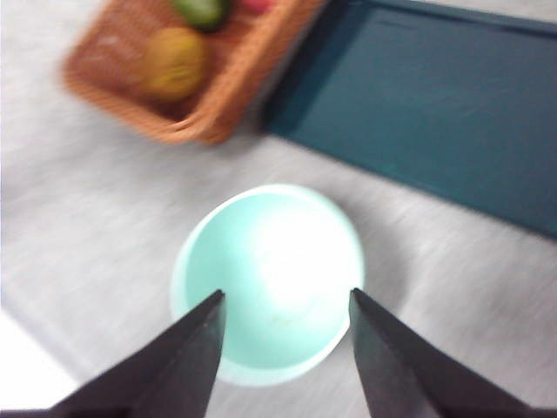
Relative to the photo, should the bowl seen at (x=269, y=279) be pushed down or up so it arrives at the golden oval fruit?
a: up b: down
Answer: a
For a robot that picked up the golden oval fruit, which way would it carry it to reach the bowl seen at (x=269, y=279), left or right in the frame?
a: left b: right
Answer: b
